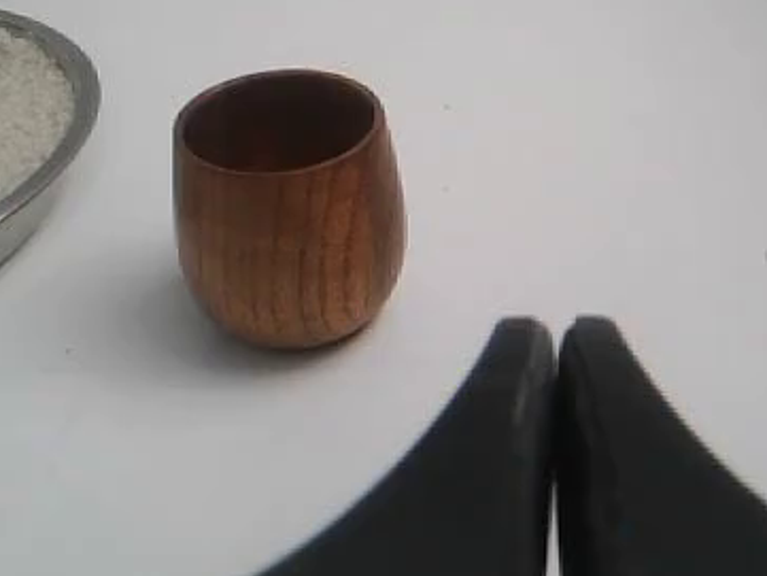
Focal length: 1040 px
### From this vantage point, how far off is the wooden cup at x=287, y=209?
32 centimeters

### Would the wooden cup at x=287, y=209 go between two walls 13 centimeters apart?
yes

